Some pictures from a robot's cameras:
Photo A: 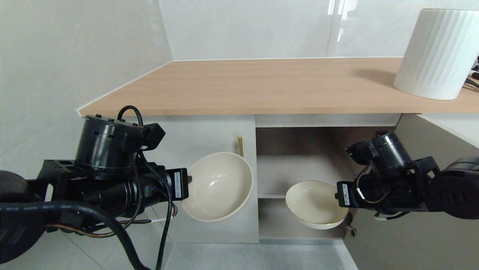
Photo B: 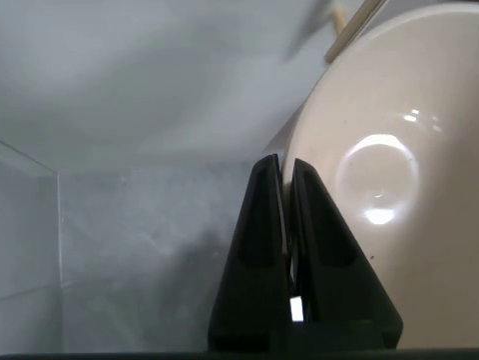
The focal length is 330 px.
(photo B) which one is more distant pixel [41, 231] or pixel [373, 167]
Pixel [41, 231]
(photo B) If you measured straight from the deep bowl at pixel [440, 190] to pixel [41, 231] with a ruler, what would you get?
677 millimeters
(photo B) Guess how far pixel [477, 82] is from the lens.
142 millimeters
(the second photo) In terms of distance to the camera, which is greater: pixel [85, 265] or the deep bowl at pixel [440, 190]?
Pixel [85, 265]
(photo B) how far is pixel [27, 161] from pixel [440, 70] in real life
571 millimeters
